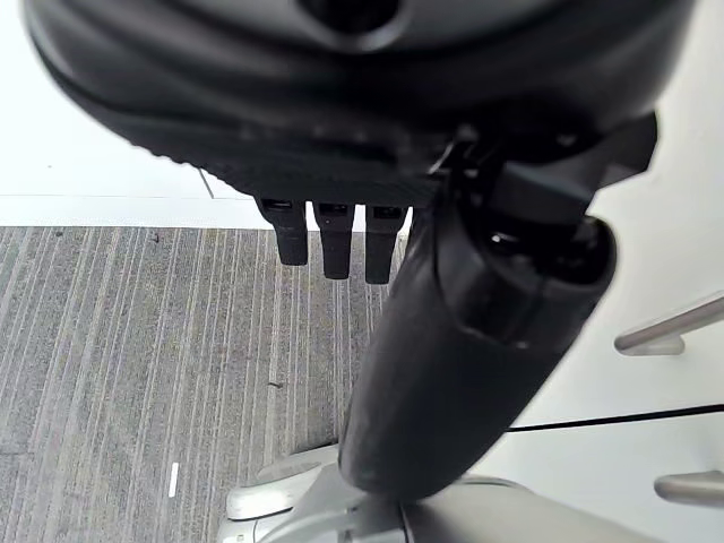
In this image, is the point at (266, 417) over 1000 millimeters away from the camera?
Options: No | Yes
No

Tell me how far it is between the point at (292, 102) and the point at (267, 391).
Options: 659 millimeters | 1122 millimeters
659 millimeters

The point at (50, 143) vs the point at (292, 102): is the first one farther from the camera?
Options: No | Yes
Yes

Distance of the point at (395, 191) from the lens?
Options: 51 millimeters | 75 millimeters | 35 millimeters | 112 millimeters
75 millimeters

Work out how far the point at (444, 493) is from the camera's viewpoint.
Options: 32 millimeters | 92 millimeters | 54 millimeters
92 millimeters

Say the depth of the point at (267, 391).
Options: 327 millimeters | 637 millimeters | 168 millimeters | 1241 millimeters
637 millimeters

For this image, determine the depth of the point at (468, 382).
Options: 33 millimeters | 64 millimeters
64 millimeters

